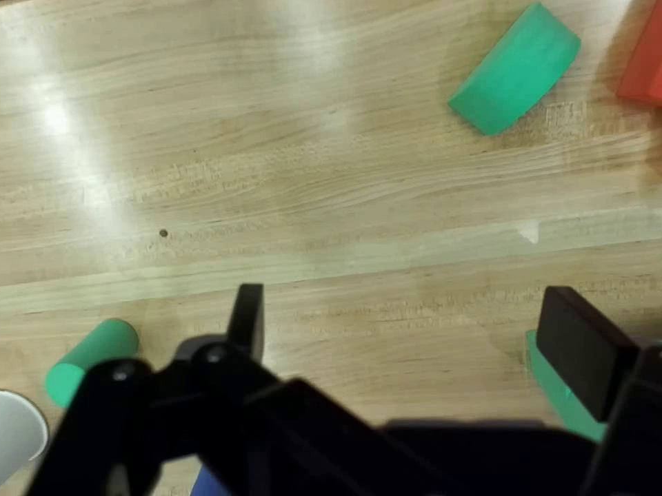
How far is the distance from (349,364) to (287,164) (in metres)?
0.170

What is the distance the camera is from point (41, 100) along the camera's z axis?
0.360m

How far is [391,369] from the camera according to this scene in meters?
0.415

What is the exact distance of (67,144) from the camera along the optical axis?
36.9 cm

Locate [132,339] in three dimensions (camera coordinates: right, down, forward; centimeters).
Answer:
(-16.0, 7.4, 40.1)

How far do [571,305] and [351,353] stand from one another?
0.280 m

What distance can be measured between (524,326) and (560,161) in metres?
0.128

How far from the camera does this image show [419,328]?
40.3 cm

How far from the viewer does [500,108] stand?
1.054ft

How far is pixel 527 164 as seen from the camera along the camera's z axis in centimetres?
36.0

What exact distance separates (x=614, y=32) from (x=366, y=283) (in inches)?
9.23

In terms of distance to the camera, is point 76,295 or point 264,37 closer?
point 264,37

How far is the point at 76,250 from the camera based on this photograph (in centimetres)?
39.5

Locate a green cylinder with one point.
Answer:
[92, 362]

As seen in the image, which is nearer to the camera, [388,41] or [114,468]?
[114,468]

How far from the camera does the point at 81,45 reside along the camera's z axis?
1.138ft

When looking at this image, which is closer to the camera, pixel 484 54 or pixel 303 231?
pixel 484 54

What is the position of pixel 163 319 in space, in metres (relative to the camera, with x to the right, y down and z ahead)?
(-0.137, 0.059, 0.409)
